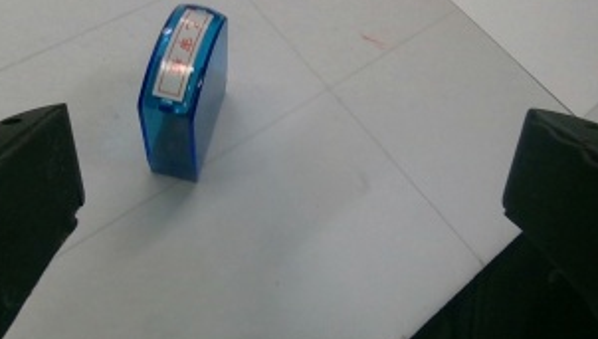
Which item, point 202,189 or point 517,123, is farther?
point 517,123

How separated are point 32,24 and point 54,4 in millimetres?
16

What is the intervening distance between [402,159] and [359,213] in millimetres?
36

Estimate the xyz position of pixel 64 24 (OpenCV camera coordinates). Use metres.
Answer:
(-0.116, -0.071, 0.201)

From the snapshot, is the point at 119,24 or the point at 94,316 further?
the point at 119,24

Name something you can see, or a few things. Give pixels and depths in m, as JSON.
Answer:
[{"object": "blue stamp", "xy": [183, 92], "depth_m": 0.136}]

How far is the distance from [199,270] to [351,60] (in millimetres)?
129

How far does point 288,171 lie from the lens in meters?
0.191

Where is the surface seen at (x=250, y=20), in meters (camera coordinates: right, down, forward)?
(-0.026, -0.078, 0.222)

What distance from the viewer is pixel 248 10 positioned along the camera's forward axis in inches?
8.83

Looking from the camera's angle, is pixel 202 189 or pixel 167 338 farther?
pixel 202 189

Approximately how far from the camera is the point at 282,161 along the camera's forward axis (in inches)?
7.59

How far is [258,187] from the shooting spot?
18.6cm

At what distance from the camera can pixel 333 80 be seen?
21.6 cm

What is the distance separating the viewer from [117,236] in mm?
165

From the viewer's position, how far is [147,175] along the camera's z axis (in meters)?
0.178

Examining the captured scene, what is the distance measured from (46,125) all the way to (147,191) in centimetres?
10.4

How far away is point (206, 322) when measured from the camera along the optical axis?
16.0cm
